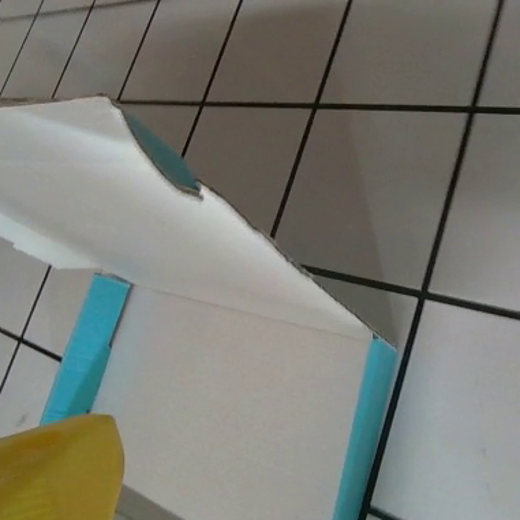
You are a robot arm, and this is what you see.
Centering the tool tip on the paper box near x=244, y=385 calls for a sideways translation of 4.8 centimetres left.
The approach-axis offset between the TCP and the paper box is 15.9 centimetres.
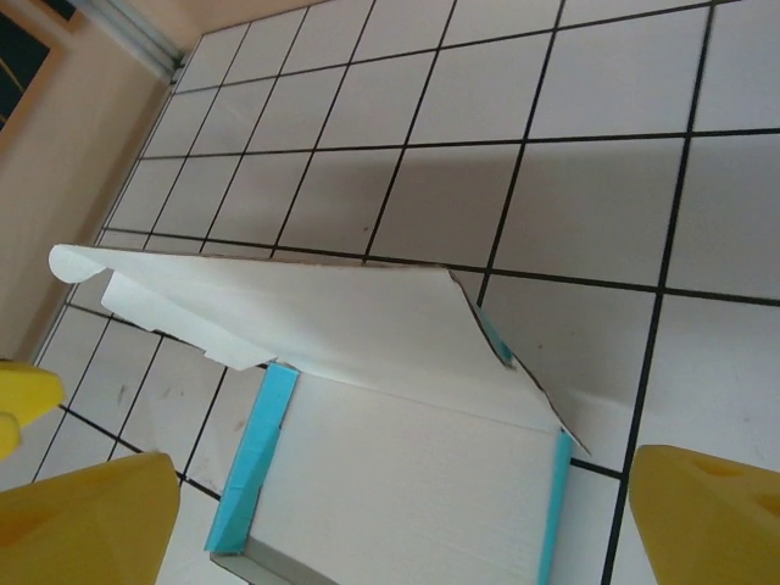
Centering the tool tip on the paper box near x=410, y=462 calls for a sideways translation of 1.0 centimetres right.
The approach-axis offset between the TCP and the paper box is 14.8 centimetres.
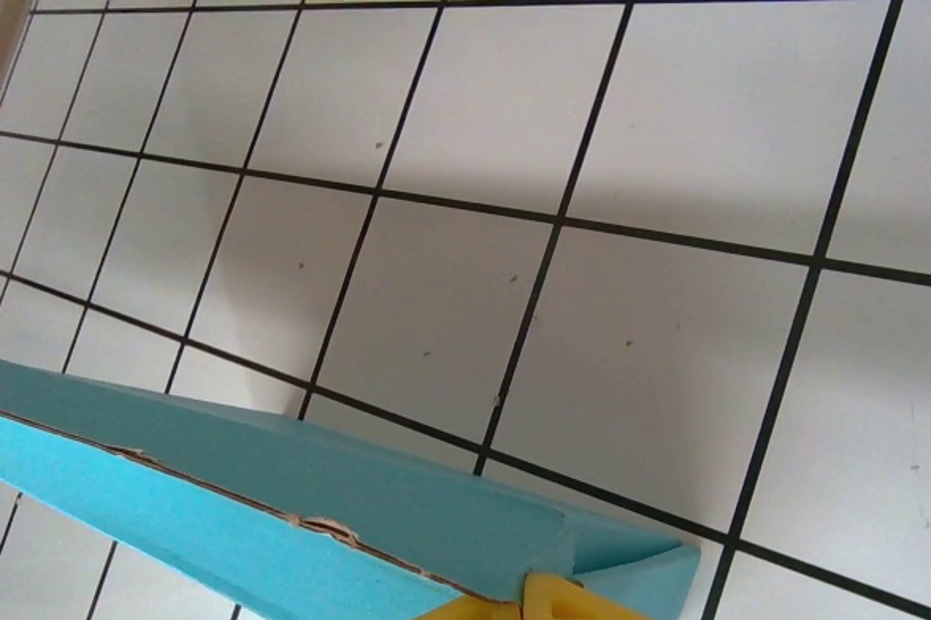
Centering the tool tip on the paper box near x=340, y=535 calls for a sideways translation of 3.1 centimetres left.
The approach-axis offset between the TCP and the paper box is 1.6 centimetres.
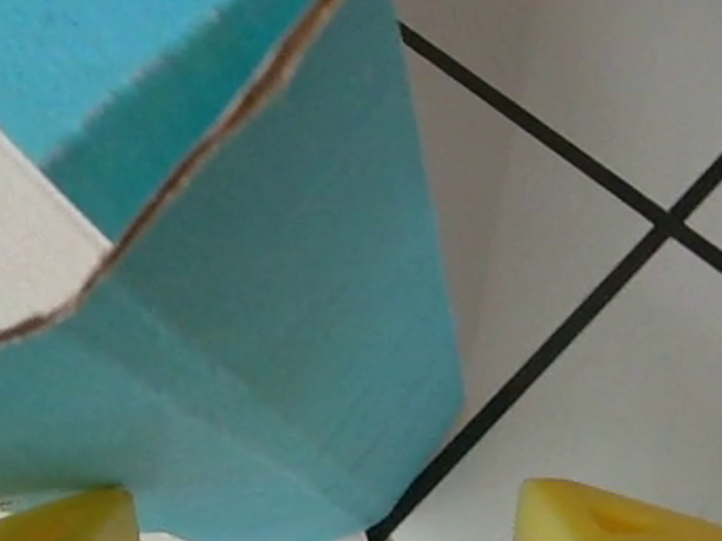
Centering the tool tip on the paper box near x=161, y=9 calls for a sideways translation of 1.1 centimetres left.
